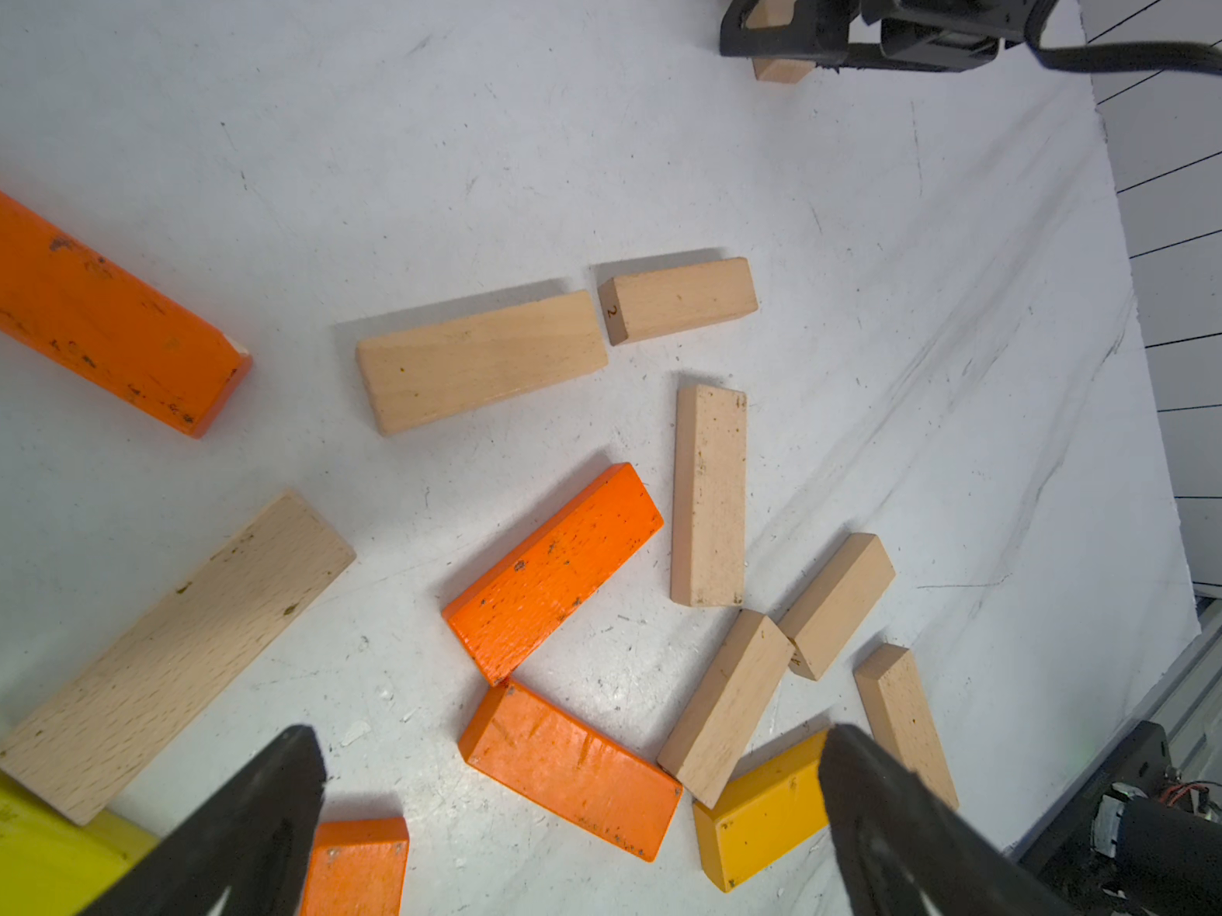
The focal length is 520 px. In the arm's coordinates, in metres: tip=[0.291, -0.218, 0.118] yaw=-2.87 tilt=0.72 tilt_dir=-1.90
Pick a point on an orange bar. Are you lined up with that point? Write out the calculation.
Orange bar: pixel (551, 758)
Going straight down, the gripper lands at: (428, 633)
Error right in the image ≈ 0.041 m
Error up in the image ≈ -0.042 m
Image right, in the arm's axes = (cos(yaw), sin(yaw)) = (cos(-2.87), sin(-2.87)) = (-0.963, -0.268)
Image up, in the arm's axes = (-sin(yaw), cos(yaw)) = (0.268, -0.963)
Move = error right * image right + error up * image up = 0.041 * (-0.963, -0.268) + (-0.042) * (0.268, -0.963) = (-0.051, 0.029) m
Goal = tip + move = (0.291, -0.218) + (-0.051, 0.029) = (0.240, -0.189) m
Length of the move = sqrt((-0.051)^2 + 0.029^2) = 0.059 m
Lined up (within 0.02 m)? 0.059 >= 0.02, so no
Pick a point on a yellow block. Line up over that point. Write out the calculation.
Yellow block: pixel (768, 813)
Going straight down, the gripper lands at: (428, 633)
Error right in the image ≈ 0.144 m
Error up in the image ≈ -0.082 m
Image right, in the arm's axes = (cos(yaw), sin(yaw)) = (cos(-2.87), sin(-2.87)) = (-0.963, -0.268)
Image up, in the arm's axes = (-sin(yaw), cos(yaw)) = (0.268, -0.963)
Move = error right * image right + error up * image up = 0.144 * (-0.963, -0.268) + (-0.082) * (0.268, -0.963) = (-0.161, 0.040) m
Goal = tip + move = (0.291, -0.218) + (-0.161, 0.040) = (0.130, -0.178) m
Length of the move = sqrt((-0.161)^2 + 0.040^2) = 0.166 m
Lined up before moving (within 0.02 m)? 0.166 >= 0.02, so no
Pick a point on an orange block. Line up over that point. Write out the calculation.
Orange block: pixel (13, 261)
Going straight down, the gripper lands at: (428, 633)
Error right in the image ≈ -0.112 m
Error up in the image ≈ 0.100 m
Image right, in the arm's axes = (cos(yaw), sin(yaw)) = (cos(-2.87), sin(-2.87)) = (-0.963, -0.268)
Image up, in the arm's axes = (-sin(yaw), cos(yaw)) = (0.268, -0.963)
Move = error right * image right + error up * image up = -0.112 * (-0.963, -0.268) + 0.100 * (0.268, -0.963) = (0.135, -0.066) m
Goal = tip + move = (0.291, -0.218) + (0.135, -0.066) = (0.426, -0.284) m
Length of the move = sqrt(0.135^2 + (-0.066)^2) = 0.150 m
Lined up before moving (within 0.02 m)? 0.150 >= 0.02, so no
